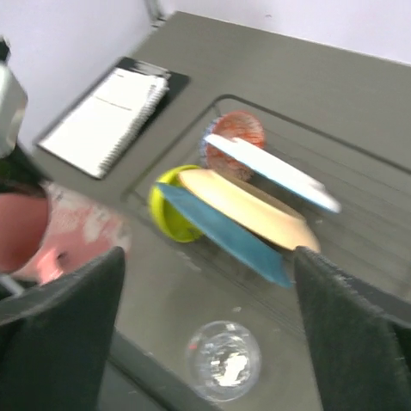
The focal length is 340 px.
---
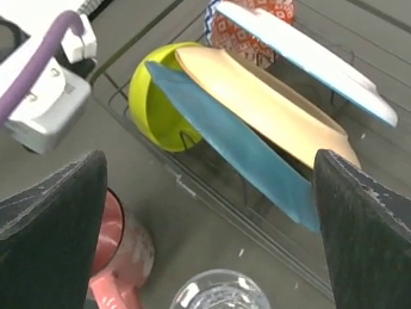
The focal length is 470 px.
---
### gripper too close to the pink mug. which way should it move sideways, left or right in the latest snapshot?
right

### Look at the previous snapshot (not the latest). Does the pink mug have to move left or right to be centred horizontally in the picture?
right

